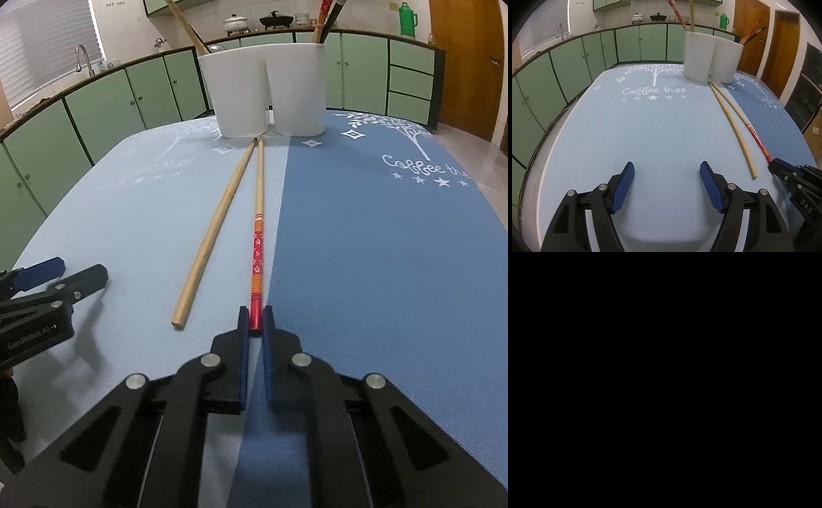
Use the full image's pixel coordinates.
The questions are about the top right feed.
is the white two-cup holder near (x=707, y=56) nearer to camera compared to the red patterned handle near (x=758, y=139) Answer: No.
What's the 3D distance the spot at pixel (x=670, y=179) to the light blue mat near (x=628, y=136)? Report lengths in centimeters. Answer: 8.0cm
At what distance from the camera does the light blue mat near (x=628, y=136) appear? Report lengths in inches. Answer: It's roughly 6.1in from the lens.
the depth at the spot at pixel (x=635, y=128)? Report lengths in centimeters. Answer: About 16.3cm from the camera.
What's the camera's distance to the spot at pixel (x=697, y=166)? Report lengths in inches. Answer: About 5.1in.
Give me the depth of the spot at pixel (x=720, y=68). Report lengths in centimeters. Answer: Roughly 25.2cm from the viewpoint.
